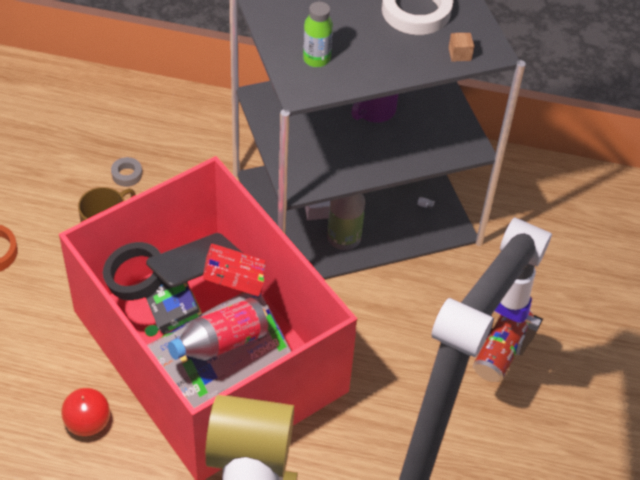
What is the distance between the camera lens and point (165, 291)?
206.7cm

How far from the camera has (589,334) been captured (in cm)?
222.0

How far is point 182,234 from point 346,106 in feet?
1.198

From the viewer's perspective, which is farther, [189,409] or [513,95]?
[513,95]

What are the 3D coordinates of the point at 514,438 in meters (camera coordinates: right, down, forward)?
(0.321, 0.327, 2.088)

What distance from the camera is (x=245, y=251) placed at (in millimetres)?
2218

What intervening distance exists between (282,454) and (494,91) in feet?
3.710

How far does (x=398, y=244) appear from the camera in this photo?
2311 millimetres

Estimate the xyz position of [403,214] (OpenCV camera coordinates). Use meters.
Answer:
(0.155, -0.047, 2.354)

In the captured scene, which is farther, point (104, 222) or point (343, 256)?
point (343, 256)

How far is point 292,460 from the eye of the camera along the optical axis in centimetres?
204.6

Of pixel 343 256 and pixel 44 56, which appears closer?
pixel 343 256

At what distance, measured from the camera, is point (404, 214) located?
7.723 ft

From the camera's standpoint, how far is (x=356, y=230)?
226.2 centimetres

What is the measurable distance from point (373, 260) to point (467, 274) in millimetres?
172

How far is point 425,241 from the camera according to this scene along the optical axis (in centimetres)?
231.7

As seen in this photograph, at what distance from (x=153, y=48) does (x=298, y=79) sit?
0.662 metres

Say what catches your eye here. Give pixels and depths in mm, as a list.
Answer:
- can [499, 349]: 2031 mm
- box [234, 270]: 2019 mm
